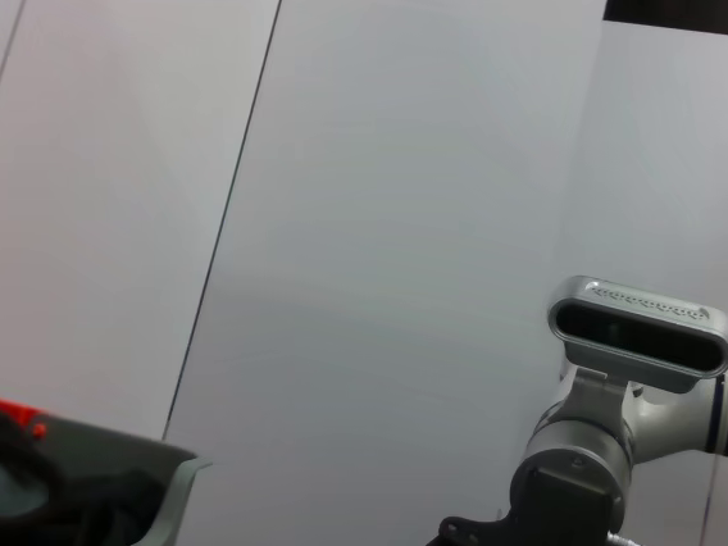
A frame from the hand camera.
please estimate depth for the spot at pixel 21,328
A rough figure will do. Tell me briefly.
0.66 m or so.
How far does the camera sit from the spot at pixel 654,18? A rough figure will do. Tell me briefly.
4.20 m.
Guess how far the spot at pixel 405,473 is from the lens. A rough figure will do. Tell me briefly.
Maybe 0.87 m.
